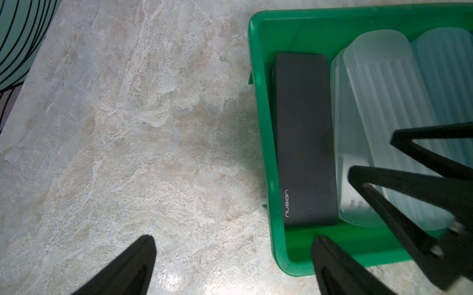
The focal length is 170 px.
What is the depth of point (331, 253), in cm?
7.7
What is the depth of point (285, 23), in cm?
18.1
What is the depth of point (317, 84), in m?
0.210
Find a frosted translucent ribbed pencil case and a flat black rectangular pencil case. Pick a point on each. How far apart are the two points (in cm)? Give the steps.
Frosted translucent ribbed pencil case: at (379, 107), depth ~ 19.9 cm
Flat black rectangular pencil case: at (305, 141), depth ~ 19.6 cm
Difference across the image ~ 9.8 cm
Depth difference = 19.9 - 19.6 = 0.3 cm
Total distance = sqrt(difference across the image**2 + depth difference**2) = sqrt(9.8**2 + 0.3**2) = 9.8 cm
